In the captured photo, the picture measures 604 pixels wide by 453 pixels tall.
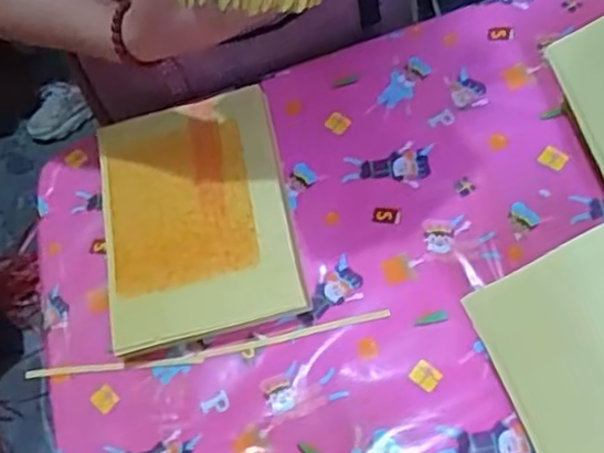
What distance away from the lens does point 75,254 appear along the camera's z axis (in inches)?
27.32

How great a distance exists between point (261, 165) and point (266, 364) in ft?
0.572

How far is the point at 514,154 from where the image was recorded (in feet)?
2.128

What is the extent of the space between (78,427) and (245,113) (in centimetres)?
30.4

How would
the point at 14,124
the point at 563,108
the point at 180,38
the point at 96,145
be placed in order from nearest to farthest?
the point at 180,38
the point at 563,108
the point at 96,145
the point at 14,124

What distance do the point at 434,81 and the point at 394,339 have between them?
24.7 centimetres

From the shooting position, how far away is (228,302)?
24.23 inches

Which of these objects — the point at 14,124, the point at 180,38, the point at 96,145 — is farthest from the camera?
the point at 14,124

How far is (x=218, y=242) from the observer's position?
2.115 ft

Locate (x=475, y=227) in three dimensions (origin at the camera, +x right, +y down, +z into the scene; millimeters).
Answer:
(142, 0, 622)

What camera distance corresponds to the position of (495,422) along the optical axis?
1.806 feet

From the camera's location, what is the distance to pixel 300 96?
717 mm

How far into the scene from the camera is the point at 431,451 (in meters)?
0.551

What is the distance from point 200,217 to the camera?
0.658 meters

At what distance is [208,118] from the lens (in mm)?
708

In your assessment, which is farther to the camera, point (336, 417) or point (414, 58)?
point (414, 58)

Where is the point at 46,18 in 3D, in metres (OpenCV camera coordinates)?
(-0.196, -0.160, 0.586)

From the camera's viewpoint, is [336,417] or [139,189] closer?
[336,417]

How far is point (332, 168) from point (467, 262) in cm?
14.8

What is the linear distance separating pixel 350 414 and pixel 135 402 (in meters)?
0.175

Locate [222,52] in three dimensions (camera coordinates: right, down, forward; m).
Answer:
(-0.079, -0.172, 0.755)

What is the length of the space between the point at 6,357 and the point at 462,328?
1104 mm

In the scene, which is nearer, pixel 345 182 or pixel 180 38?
pixel 180 38
